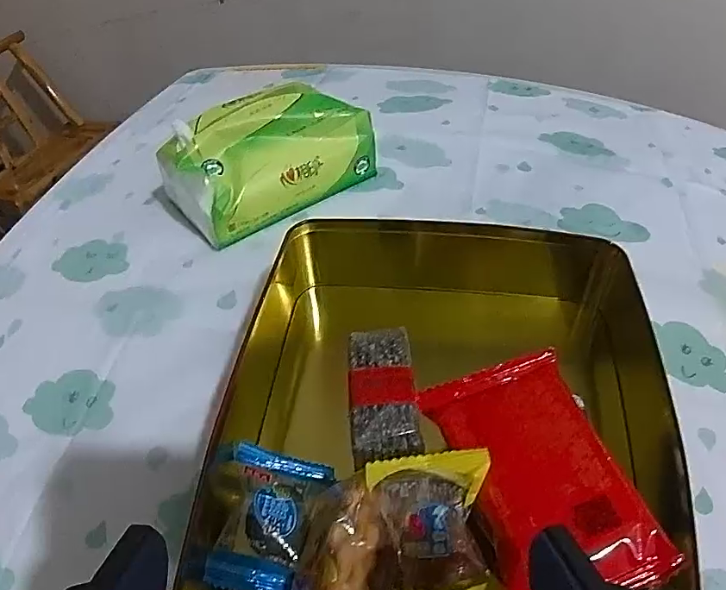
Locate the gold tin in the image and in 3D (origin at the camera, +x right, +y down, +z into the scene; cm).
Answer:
(644, 355), at (12.6, 2.3, 21.3)

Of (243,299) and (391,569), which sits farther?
(243,299)

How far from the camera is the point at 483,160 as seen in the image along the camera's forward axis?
41.2 centimetres

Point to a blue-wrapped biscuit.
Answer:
[265,519]

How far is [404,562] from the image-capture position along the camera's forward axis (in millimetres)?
150

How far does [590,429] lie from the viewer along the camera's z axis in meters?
0.174

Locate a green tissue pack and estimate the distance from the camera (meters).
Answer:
(265, 166), 0.336 meters

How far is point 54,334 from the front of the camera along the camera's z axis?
0.990ft

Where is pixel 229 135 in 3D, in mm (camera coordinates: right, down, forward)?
(-86, -108, 335)

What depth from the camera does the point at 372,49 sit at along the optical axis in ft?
3.859

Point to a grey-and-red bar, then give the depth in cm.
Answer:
(383, 398), 20.8 cm

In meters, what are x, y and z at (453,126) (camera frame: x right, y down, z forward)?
(0.080, -0.153, 0.457)

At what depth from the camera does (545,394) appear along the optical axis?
195 mm

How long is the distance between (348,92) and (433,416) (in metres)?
0.414

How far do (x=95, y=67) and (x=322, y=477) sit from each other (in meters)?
1.574

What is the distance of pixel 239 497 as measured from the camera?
0.613 feet

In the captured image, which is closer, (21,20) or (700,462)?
(700,462)

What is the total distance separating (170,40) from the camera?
1.256 metres

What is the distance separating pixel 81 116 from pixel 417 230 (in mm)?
1596

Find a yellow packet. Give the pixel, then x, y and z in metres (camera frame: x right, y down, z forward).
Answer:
(428, 536), at (0.021, 0.073, 0.149)

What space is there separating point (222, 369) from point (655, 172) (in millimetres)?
384

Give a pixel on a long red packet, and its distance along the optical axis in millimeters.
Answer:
[541, 459], 170 millimeters

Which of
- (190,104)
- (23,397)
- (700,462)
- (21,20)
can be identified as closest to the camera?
(700,462)
